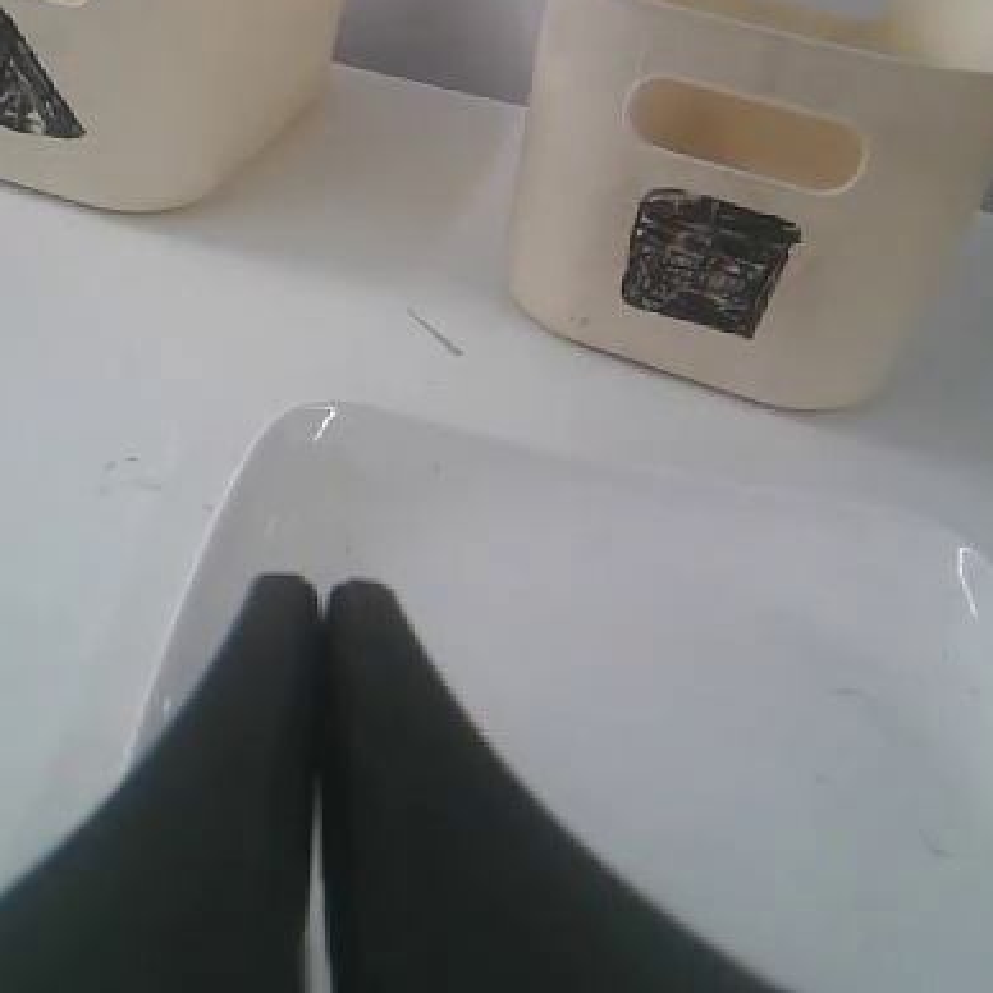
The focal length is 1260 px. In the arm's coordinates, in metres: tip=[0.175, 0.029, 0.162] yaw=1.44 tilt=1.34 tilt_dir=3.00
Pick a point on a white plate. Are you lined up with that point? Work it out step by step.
White plate: pixel (710, 638)
Spot straight below the gripper: below the picture
Error right in the picture ≈ 0.132 m
Error up in the picture ≈ 0.179 m
Picture right, in the arm's axes = (cos(yaw), sin(yaw)) = (cos(1.44), sin(1.44)) = (0.130, 0.991)
Picture up, in the arm's axes = (-sin(yaw), cos(yaw)) = (-0.991, 0.130)
Move = error right * picture right + error up * picture up = 0.132 * (0.130, 0.991) + 0.179 * (-0.991, 0.130) = (-0.160, 0.154) m
New position = tip + move = (0.175, 0.029) + (-0.160, 0.154) = (0.015, 0.183) m
Distance to move = sqrt((-0.160)^2 + 0.154^2) = 0.222 m
Lined up (within 0.02 m)? 0.222 >= 0.02, so no
